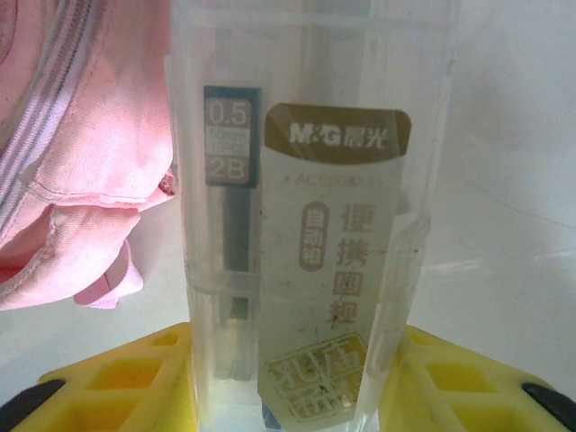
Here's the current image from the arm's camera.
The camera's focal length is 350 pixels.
pixel (325, 293) camera range ... 7.2cm.
pixel (193, 248) camera range ... 7.9cm.
pixel (41, 292) camera range ... 17.4cm.
pixel (450, 329) camera range ... 17.3cm.
pixel (358, 299) camera range ... 7.2cm.
pixel (193, 258) camera range ... 8.0cm.
